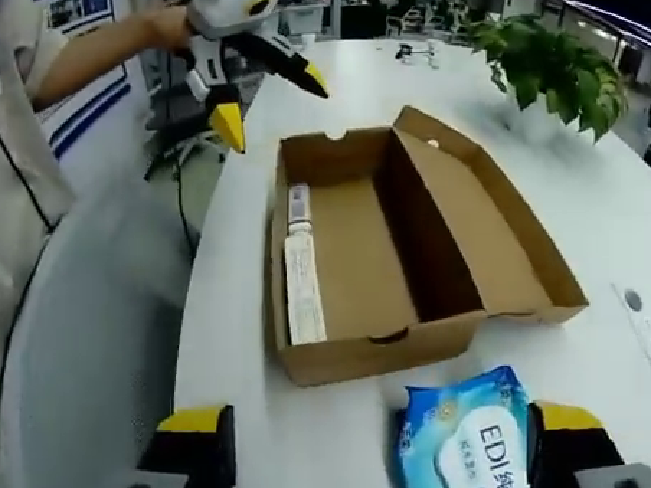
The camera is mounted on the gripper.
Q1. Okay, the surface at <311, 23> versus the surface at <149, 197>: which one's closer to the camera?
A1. The surface at <149, 197>

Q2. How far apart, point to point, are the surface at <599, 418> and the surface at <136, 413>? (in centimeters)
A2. ~49.8 cm

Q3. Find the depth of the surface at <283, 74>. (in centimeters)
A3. ~30.5 cm

